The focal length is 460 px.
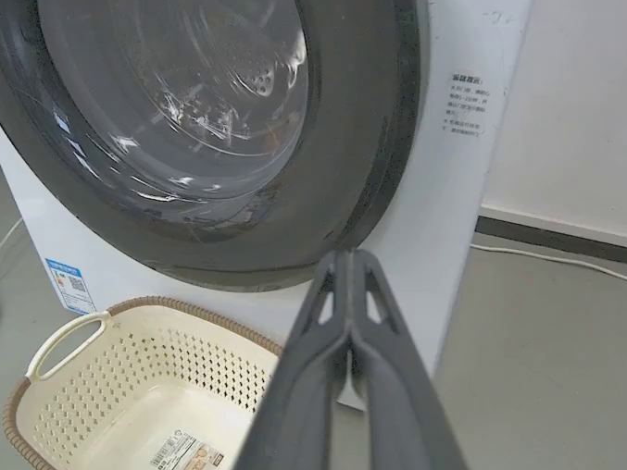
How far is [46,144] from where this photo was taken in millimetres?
520

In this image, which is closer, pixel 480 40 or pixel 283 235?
pixel 480 40

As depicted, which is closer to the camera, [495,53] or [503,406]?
[495,53]

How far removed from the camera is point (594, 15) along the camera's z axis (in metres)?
0.71

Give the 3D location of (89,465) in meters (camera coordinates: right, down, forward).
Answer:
(-0.289, 0.299, 0.589)

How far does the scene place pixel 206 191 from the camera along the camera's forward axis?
1.693ft

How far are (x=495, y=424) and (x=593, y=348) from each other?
252 millimetres

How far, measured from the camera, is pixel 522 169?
896mm

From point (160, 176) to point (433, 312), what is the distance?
345 millimetres

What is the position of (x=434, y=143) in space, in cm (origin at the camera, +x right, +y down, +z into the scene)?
(10.0, -7.5, 37.0)

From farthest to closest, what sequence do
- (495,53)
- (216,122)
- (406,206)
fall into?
(216,122) > (406,206) > (495,53)

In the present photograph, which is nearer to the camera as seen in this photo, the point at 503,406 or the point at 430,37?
the point at 430,37

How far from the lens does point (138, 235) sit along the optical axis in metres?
0.53

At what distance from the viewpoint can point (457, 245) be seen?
416 mm

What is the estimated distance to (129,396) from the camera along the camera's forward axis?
661mm

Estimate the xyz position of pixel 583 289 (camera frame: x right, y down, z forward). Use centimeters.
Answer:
(53.2, 10.7, 86.2)

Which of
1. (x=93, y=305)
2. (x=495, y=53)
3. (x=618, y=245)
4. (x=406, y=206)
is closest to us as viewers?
(x=495, y=53)

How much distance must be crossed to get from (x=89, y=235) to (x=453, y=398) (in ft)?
1.89

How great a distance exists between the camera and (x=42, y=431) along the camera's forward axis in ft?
1.74

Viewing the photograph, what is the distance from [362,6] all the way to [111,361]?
55.4cm

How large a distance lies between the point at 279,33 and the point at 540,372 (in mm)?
644

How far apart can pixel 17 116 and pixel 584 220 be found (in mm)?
973

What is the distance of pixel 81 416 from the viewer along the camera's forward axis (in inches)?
23.61
